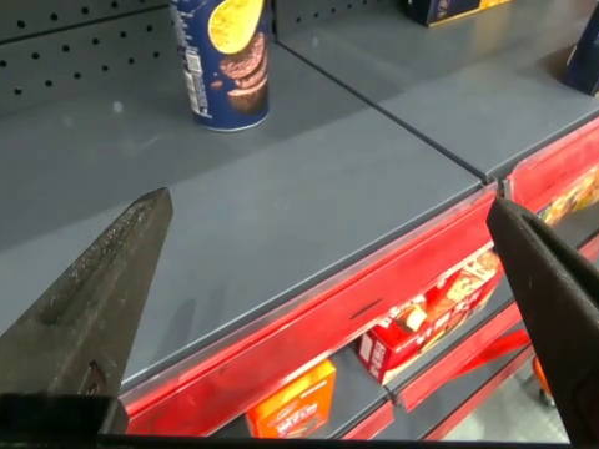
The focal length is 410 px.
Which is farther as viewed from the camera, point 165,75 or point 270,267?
point 165,75

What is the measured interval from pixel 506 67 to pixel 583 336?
0.359 m

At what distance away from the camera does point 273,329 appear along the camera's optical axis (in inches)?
8.23

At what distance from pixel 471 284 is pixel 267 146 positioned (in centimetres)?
41.4

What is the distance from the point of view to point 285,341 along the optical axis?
0.216 m

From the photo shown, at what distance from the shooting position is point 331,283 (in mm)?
220

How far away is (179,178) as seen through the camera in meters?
0.267

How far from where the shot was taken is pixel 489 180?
0.269 meters

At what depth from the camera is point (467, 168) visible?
276 millimetres

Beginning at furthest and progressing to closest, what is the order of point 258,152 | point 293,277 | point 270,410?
point 270,410 > point 258,152 > point 293,277

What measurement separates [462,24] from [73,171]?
409 millimetres

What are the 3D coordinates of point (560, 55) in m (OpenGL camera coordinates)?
(0.254, 0.164, -0.400)

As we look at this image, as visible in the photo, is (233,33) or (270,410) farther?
(270,410)

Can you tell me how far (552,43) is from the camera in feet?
1.385

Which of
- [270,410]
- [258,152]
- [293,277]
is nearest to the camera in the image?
[293,277]

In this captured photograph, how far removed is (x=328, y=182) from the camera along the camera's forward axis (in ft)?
0.867

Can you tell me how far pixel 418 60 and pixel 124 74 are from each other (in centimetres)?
25.7

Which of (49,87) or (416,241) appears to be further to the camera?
(49,87)

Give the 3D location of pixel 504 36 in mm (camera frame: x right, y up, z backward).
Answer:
(212, 194, -426)

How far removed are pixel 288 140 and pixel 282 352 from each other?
14.7 cm

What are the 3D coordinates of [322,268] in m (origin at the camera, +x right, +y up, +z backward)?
(0.012, -0.024, -0.220)

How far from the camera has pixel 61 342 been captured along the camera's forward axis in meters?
0.074

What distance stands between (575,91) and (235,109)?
11.32 inches
